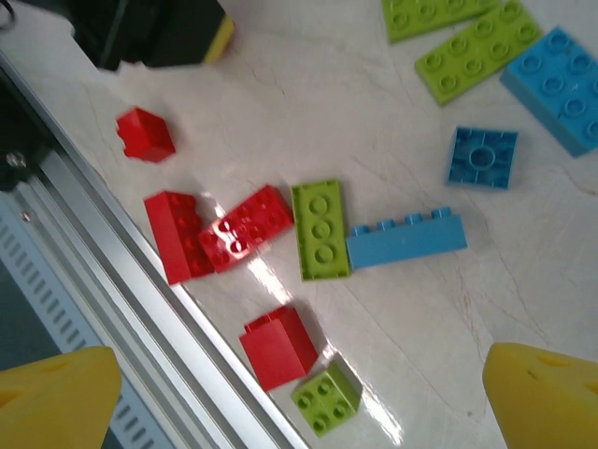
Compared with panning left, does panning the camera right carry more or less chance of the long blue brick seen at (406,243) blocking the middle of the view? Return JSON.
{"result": "more"}
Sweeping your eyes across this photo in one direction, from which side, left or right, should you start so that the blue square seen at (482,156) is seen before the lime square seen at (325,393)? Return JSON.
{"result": "right"}
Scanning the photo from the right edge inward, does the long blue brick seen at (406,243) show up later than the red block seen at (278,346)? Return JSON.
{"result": "no"}
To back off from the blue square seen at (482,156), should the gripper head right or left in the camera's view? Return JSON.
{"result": "left"}
